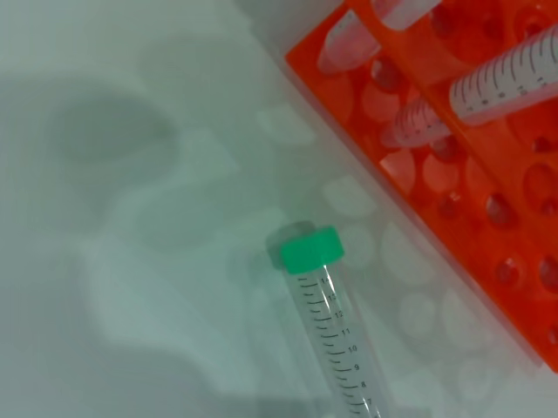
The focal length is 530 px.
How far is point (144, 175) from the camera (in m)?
0.162
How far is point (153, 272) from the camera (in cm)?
16.0
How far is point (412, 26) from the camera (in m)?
0.141
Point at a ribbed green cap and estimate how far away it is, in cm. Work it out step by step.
Location: (318, 248)
Opposite edges: (283, 262), (340, 241)
Span in pixels = √((340 - 283)² + (262 - 241)²) = 61 px
Real span ≈ 2.0 cm
Depth = focal length · real span / span in pixels = 530 · 2.0 / 61 = 17.4 cm
